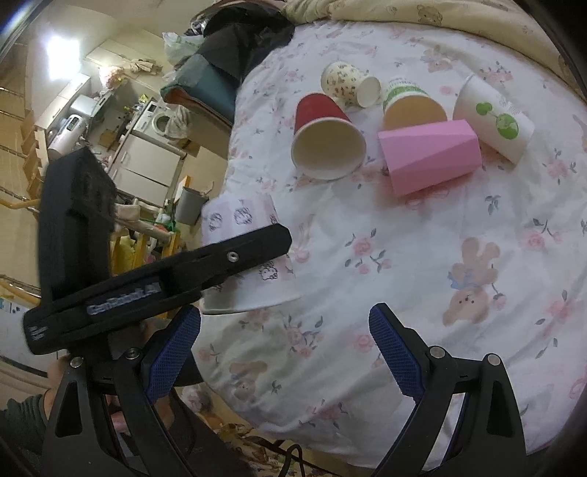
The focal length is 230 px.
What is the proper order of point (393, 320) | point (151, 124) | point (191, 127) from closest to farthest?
point (393, 320), point (191, 127), point (151, 124)

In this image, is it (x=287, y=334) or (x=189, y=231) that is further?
(x=189, y=231)

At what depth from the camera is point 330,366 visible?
0.637 ft

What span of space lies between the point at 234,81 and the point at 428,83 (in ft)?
1.877

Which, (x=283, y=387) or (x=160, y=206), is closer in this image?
(x=283, y=387)

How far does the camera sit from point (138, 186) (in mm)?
2058

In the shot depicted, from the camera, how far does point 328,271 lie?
0.239 m

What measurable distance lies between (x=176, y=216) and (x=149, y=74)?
7.649 ft

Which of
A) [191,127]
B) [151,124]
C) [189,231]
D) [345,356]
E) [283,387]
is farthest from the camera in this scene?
[151,124]

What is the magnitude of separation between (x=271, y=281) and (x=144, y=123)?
10.008 feet

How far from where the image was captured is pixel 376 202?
22.8 cm

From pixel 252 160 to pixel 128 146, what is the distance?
254.3cm

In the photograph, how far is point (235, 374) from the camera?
0.258 metres

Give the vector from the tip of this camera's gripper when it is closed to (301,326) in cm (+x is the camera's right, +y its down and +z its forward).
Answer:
(1.7, 5.2, 10.4)

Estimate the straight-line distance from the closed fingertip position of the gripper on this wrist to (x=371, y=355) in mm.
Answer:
113

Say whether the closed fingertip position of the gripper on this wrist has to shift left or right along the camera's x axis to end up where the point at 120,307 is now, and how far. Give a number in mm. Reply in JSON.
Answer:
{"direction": "left", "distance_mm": 63}

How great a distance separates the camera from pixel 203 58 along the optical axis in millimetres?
469

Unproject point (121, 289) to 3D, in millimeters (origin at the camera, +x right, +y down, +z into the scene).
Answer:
(-62, 17, 69)

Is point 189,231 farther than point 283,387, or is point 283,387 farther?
point 189,231

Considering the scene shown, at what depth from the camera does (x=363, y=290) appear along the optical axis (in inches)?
8.20

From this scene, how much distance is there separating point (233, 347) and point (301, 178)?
0.827ft

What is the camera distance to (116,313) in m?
0.065

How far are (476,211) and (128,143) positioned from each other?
2918 millimetres

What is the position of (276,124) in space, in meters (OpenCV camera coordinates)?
(-0.015, -0.232, 0.394)

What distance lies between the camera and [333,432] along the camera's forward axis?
16.2 centimetres

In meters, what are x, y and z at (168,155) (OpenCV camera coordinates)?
(-1.442, -1.111, 2.407)

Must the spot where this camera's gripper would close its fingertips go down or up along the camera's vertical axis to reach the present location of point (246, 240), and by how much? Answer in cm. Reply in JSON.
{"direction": "up", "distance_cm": 3.8}
